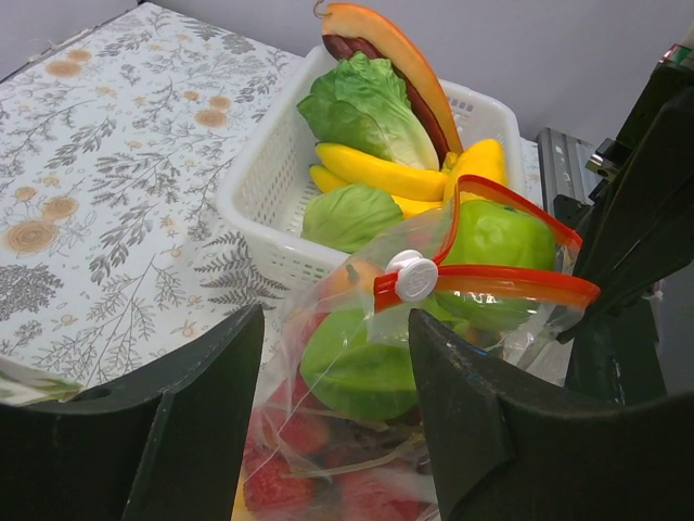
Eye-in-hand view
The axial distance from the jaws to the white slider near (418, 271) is 8mm.
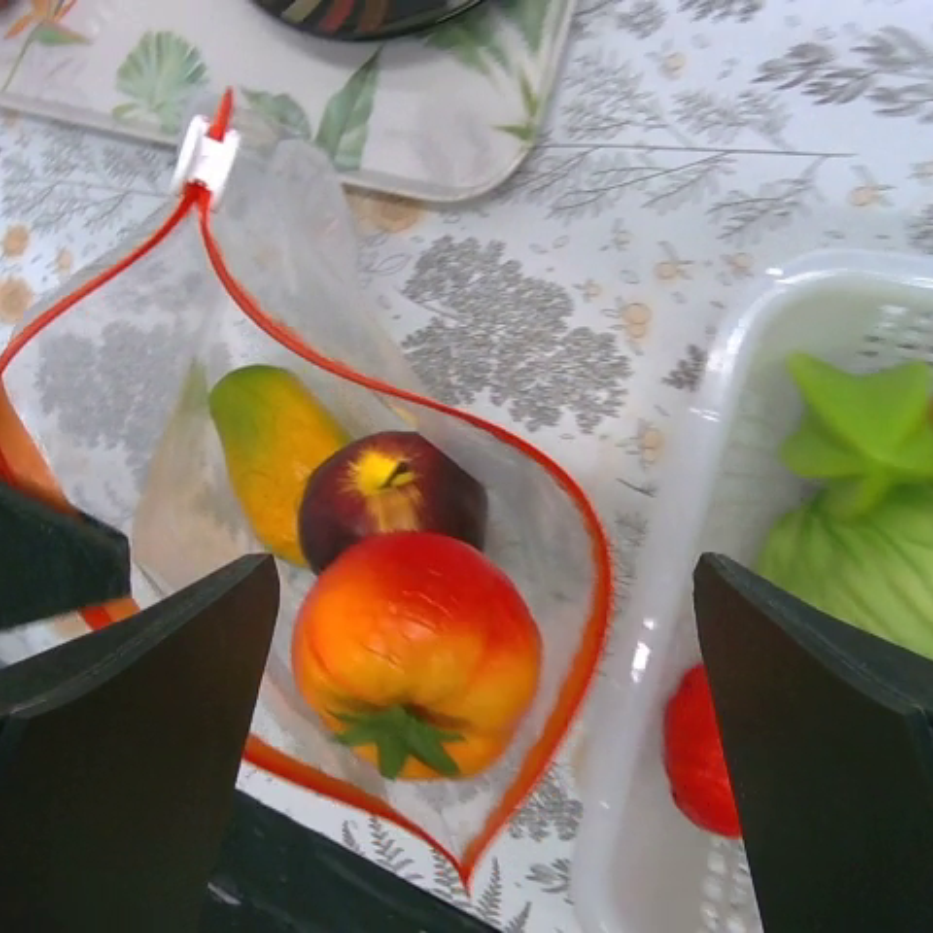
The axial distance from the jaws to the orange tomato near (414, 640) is 17mm.
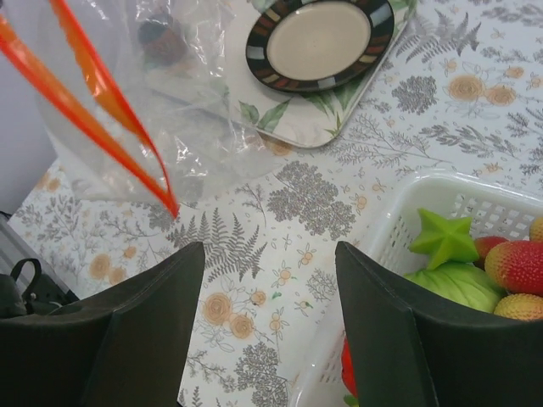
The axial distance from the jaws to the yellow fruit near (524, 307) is 10mm.
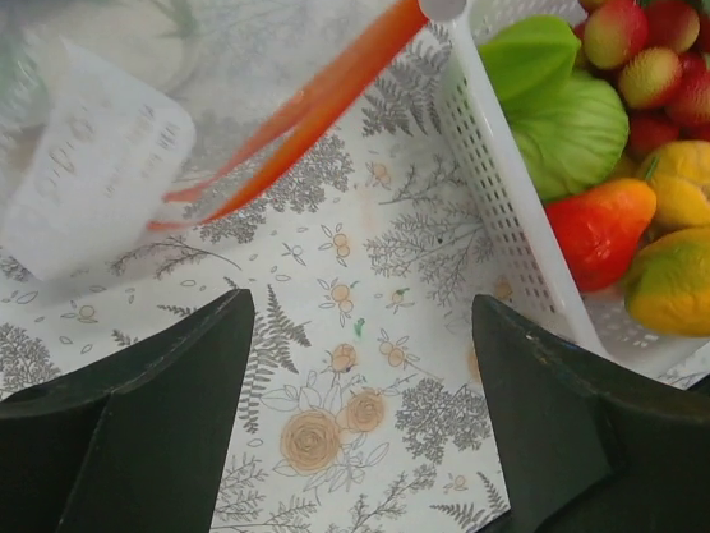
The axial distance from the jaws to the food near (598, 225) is 118mm.
